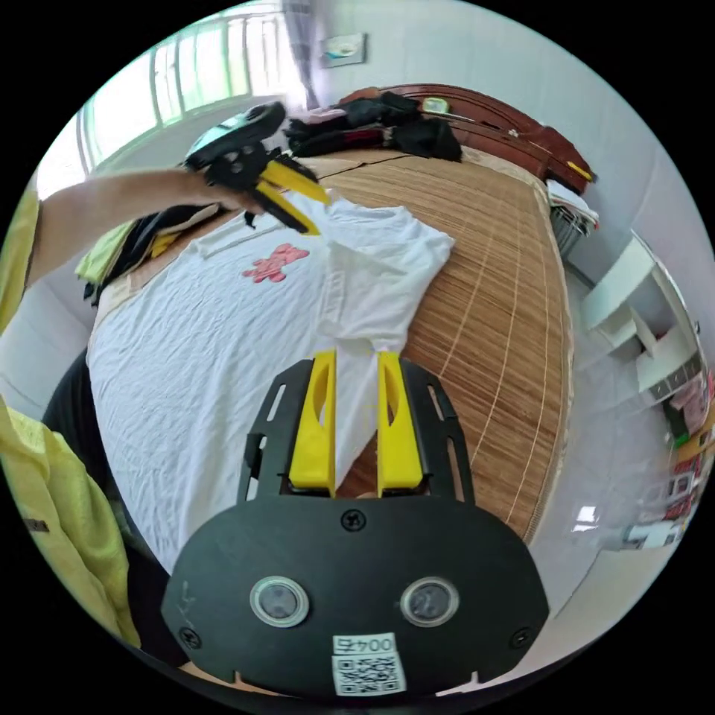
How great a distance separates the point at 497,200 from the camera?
19.61 inches

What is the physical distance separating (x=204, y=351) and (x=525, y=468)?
0.402 metres

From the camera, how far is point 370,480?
167 millimetres

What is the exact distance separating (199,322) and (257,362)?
134 millimetres

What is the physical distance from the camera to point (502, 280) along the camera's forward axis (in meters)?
0.289

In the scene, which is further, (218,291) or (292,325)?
(218,291)

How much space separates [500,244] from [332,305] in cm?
39.0

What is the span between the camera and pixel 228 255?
324mm

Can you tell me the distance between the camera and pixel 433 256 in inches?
11.37

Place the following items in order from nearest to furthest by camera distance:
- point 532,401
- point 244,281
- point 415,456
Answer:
point 415,456
point 532,401
point 244,281

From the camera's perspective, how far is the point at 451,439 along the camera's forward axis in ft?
0.237

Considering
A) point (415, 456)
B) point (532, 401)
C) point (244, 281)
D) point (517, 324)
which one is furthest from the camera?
point (244, 281)

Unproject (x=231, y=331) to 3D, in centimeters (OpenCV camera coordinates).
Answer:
(-17.0, -4.3, 24.1)

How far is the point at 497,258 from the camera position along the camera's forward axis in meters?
0.319

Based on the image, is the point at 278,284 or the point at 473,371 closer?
the point at 473,371

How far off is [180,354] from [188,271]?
22.4 centimetres

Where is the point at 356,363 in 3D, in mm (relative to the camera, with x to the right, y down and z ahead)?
(-4, -1, 219)

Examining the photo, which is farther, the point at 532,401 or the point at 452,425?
the point at 532,401

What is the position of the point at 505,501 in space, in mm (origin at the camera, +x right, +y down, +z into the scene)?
(144, 136, 147)

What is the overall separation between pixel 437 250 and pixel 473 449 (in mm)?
293

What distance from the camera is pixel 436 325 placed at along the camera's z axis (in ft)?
0.807

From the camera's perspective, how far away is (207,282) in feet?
0.953

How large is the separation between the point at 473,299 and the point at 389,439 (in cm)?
27.7
